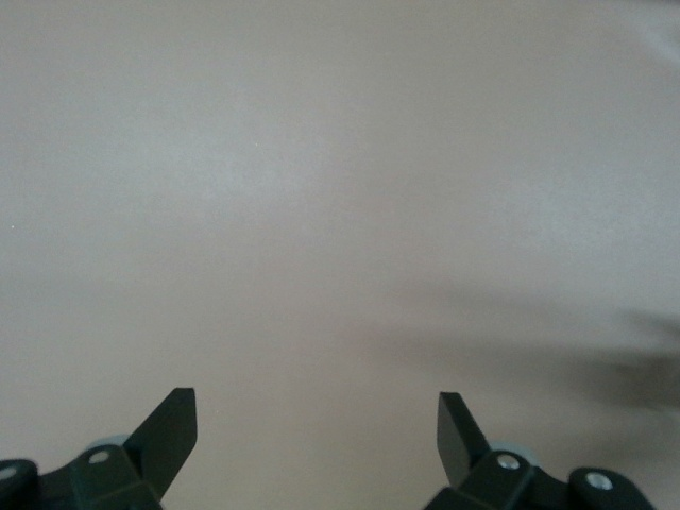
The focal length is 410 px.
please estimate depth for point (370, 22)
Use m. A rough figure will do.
About 0.57 m.

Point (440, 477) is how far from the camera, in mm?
About 618 mm.

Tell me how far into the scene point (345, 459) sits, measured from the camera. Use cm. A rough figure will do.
About 62 cm.

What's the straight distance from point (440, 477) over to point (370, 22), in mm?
About 672 mm.

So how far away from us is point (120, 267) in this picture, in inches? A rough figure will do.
About 24 in.

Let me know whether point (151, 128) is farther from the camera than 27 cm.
Yes.

